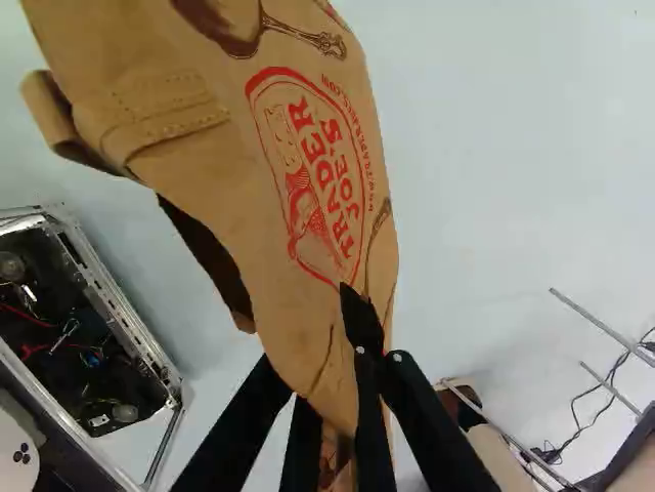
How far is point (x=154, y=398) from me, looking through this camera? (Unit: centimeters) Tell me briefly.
The z-distance from the camera to point (x=154, y=398) is 56.5 cm.
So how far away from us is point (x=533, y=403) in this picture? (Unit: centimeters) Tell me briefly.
The distance from the camera to point (x=533, y=403) is 101.5 cm.
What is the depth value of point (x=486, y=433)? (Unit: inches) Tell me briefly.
Looking through the camera, point (x=486, y=433) is about 27.0 in away.
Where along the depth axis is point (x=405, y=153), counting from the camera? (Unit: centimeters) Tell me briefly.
The range from the camera to point (x=405, y=153) is 58.9 cm.
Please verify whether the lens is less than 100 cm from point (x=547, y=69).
yes
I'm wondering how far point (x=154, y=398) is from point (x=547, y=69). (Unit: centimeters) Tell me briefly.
The distance separating point (x=547, y=69) and point (x=154, y=398) is roughly 126.2 cm.
